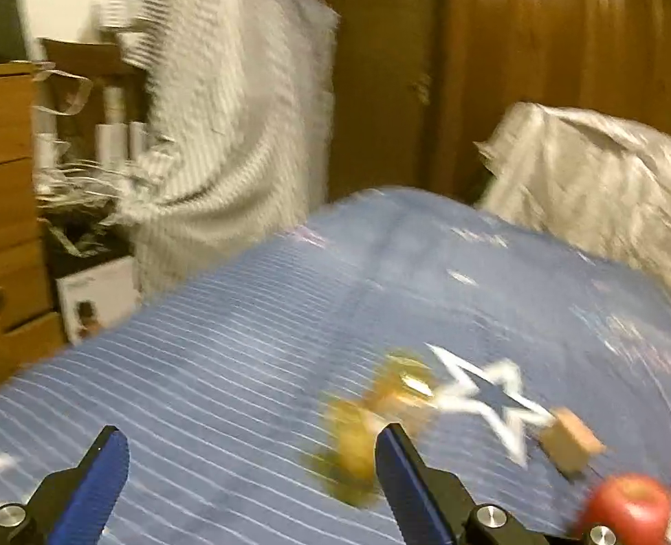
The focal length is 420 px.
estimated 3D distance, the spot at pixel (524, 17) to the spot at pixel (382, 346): 2039 mm.
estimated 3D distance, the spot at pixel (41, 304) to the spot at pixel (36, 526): 973 mm.
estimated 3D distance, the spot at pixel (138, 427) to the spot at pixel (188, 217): 970 mm.
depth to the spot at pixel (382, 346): 389 mm.
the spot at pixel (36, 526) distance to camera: 54 mm.
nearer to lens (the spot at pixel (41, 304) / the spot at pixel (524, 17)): The spot at pixel (41, 304).
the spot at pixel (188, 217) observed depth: 1125 mm.
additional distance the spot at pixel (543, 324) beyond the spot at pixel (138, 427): 292 mm.
